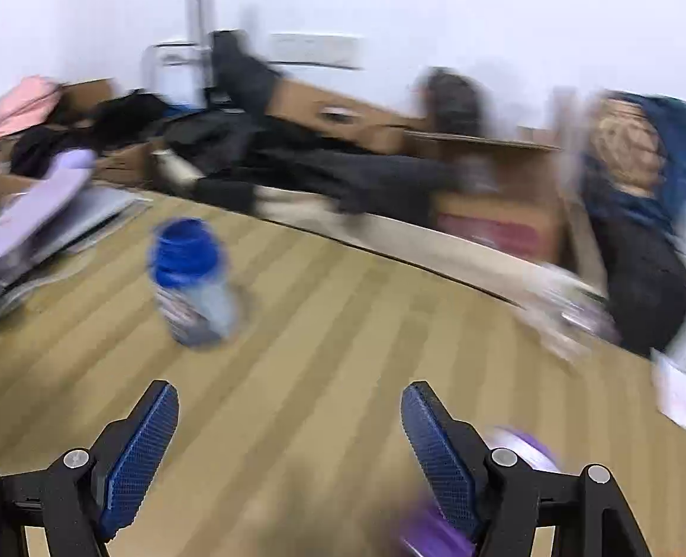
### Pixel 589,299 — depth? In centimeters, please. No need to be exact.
31 centimeters or so.

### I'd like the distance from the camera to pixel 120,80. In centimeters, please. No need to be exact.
Estimated at 103 centimeters.

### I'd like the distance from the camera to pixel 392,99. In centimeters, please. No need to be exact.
Roughly 81 centimeters.

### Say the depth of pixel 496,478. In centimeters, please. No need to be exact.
Close to 7 centimeters.

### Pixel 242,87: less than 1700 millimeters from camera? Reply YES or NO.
YES

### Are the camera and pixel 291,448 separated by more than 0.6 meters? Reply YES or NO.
NO

